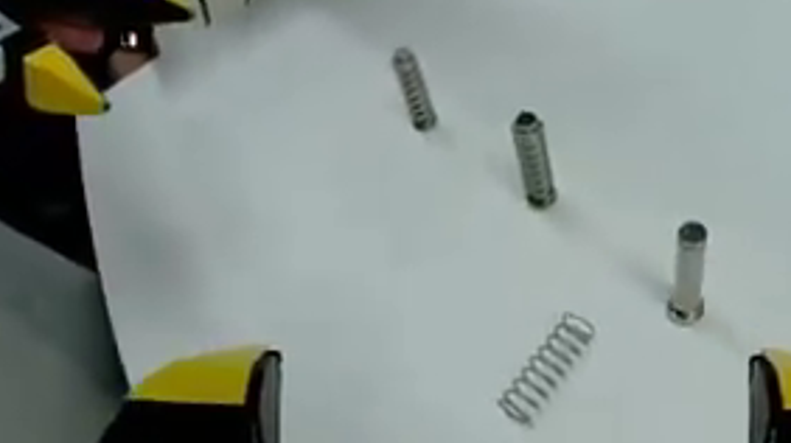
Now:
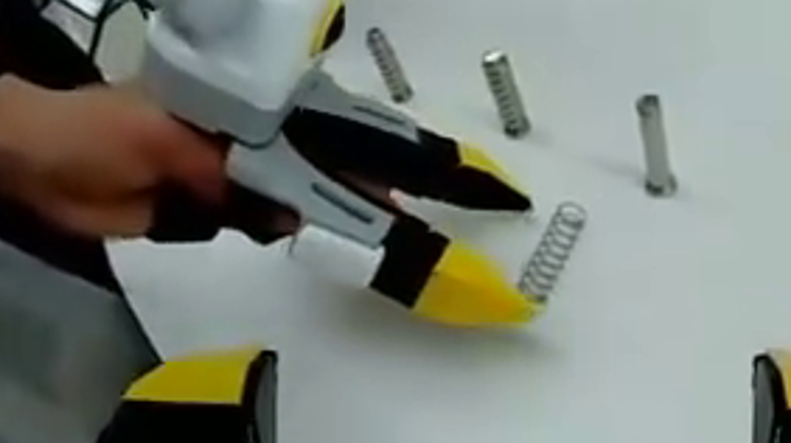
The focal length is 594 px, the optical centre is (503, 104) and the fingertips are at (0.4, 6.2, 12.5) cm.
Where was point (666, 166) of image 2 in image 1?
[696, 293]
